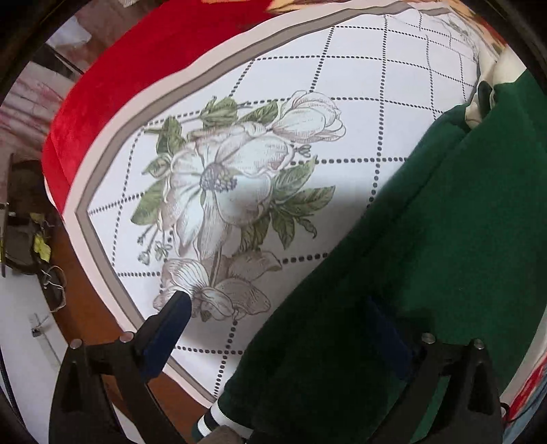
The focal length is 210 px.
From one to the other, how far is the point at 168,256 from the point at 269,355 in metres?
0.08

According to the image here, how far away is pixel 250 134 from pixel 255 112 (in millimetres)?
17

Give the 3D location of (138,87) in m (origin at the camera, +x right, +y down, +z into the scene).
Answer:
(-0.120, -0.128, 0.118)

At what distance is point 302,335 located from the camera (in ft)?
0.33

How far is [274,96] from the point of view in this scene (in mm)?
115

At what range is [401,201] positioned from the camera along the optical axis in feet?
0.34

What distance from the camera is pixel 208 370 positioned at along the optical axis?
11.2cm

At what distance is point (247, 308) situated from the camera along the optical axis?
4.36 inches

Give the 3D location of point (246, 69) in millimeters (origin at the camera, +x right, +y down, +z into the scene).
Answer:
(-22, -124, 119)

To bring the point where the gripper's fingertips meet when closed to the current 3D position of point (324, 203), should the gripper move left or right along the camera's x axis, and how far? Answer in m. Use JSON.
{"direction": "right", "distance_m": 0.027}

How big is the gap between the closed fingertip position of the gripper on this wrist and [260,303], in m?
0.02

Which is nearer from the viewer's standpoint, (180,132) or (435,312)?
(435,312)

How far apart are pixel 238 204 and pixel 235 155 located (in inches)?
1.17

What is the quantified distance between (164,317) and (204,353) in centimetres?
5.1

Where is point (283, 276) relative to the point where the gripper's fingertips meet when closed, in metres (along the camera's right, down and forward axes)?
(0.004, -0.012, -0.020)

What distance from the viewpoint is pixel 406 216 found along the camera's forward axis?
10.1 centimetres

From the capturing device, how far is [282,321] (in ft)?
0.34

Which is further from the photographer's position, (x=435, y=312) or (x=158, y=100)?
(x=158, y=100)

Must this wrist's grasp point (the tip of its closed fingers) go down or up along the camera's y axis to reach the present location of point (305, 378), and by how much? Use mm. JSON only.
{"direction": "down", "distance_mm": 46}

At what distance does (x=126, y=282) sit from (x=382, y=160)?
0.19 meters

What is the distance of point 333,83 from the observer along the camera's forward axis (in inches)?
4.47

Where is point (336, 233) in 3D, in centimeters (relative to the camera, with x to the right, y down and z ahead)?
(3.3, 0.0, 11.0)

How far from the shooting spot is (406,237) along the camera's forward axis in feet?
0.33
